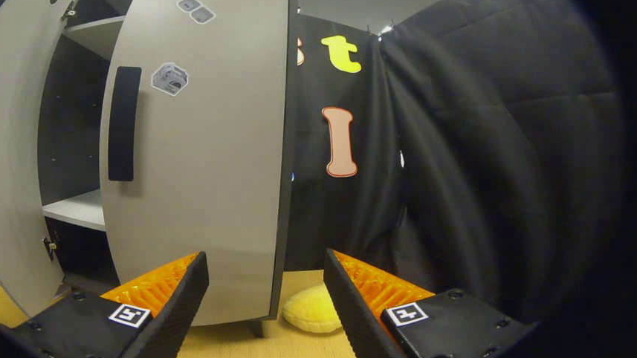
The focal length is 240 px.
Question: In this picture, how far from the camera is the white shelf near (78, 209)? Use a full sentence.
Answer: Relative to the camera, the white shelf near (78, 209) sits at a depth of 32.8 centimetres.

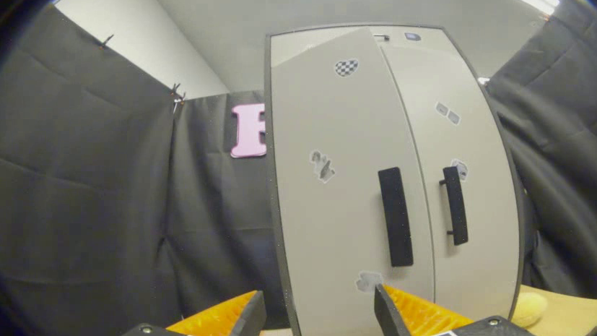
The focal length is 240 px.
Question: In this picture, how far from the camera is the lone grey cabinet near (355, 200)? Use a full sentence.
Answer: Relative to the camera, the lone grey cabinet near (355, 200) sits at a depth of 34.5 centimetres.

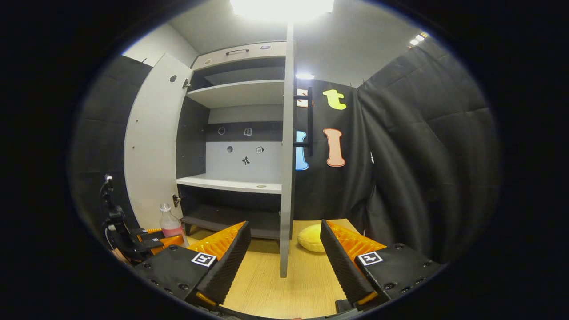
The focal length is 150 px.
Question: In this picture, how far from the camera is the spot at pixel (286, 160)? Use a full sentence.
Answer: Relative to the camera, the spot at pixel (286, 160) sits at a depth of 21.8 centimetres.

